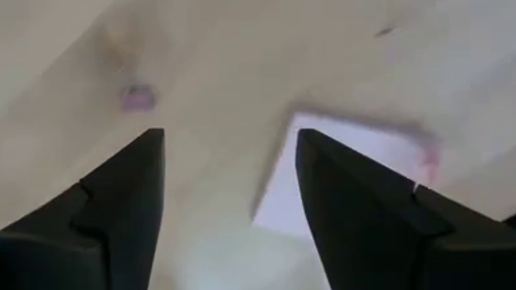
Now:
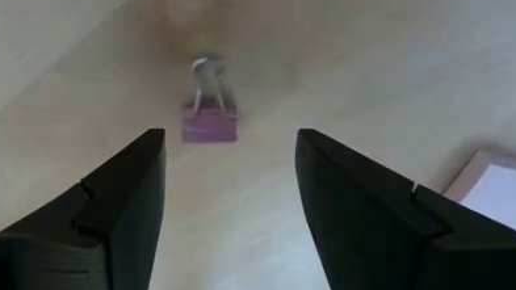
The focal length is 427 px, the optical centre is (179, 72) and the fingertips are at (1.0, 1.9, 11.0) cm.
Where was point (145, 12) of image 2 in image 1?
[93, 41]
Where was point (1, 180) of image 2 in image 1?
[3, 161]
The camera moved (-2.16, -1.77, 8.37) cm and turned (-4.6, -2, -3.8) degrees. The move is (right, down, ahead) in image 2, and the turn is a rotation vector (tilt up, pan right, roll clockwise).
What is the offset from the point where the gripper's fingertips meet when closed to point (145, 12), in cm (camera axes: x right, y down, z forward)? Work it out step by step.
In image 1: (93, 41)
Lens distortion: small
With the camera's turn undone = (93, 41) rotated by (4.6, 2, 3.8) degrees = (111, 1)
Parallax in x = 111 - 145 = -34 px
Pixels from centre = 111 - 179 = -68 px
Depth = (focal length · move right - pixels from centre · move ahead) / parallax = (427 · (-2.16) - (-68) · 8.37) / (-34) = (-922.32 - (-569.16)) / (-34) = -353.16 / (-34) = 10.4 cm
Right of the camera = (x - centre x) · depth / focal length = (145 - 179) · 10.4 / 427 = -0.8 cm
Down from the camera = (y - centre y) · depth / focal length = (12 - 72) · 10.4 / 427 = -1.5 cm
Offset = (right, down, depth) - fingertips = (-0.8, -1.5, 10.4) - (1.0, 1.9, 11.0) = (-1.8, -3.4, -0.6) cm
Would closing now pinch that exact spot? no
